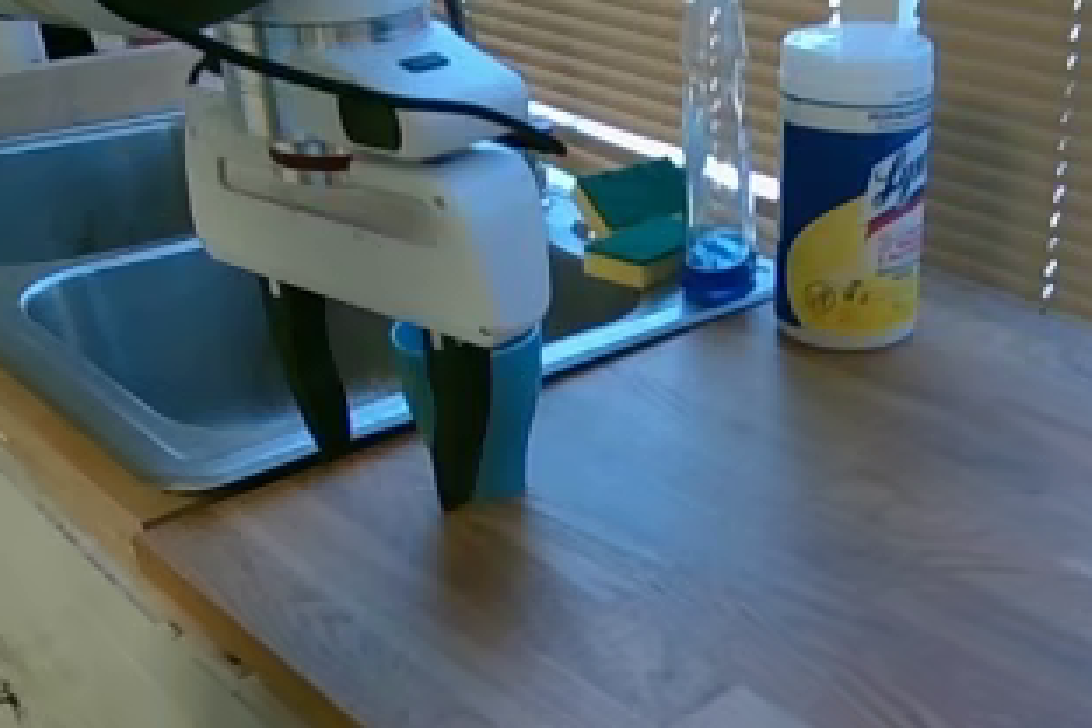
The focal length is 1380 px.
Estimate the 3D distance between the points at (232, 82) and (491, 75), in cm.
10.4
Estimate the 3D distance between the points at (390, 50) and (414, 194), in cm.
5.6
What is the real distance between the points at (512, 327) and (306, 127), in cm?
11.0
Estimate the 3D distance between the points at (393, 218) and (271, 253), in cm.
9.0
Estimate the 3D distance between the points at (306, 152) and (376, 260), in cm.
5.1
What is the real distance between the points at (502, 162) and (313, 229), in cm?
10.6
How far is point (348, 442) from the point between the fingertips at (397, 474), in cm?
4.0
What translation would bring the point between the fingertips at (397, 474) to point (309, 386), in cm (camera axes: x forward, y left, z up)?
-0.9, 4.0, 4.2
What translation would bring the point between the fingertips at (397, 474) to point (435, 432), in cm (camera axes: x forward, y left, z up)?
-5.2, -3.1, 1.6
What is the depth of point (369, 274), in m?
0.593
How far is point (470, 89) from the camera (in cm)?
54.1
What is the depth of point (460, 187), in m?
0.534
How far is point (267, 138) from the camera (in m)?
0.553
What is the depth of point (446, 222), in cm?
54.6
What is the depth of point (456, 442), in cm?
62.8
